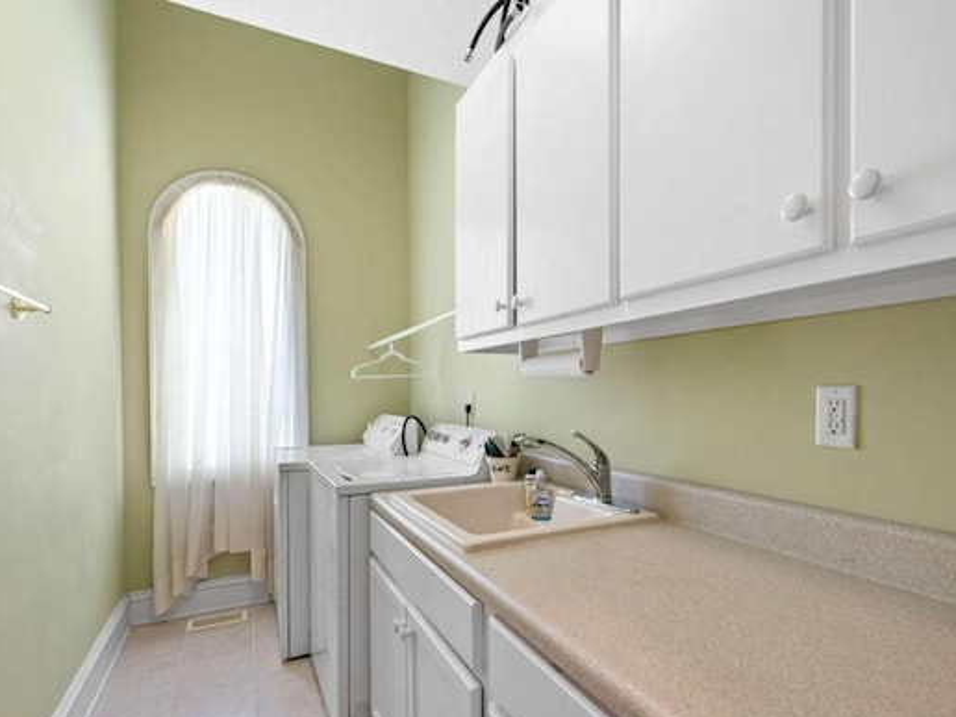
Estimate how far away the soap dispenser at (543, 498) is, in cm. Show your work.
Edge pixels: (540, 468), (539, 521)
Actual size ≈ 16.5 cm
Size in the image = √((540 - 539)² + (521 - 468)²) = 53 px
Focal length ≈ 500 px
Distance = focal length × actual size / size in the image = 500 × 16.5 / 53 = 155.7 cm
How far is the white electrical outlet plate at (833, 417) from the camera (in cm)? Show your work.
Edge pixels: (835, 385), (835, 448)
Actual size ≈ 12.0 cm
Size in the image = 448 - 385 = 63 px
Distance = focal length × actual size / size in the image = 500 × 12.0 / 63 = 95.2 cm
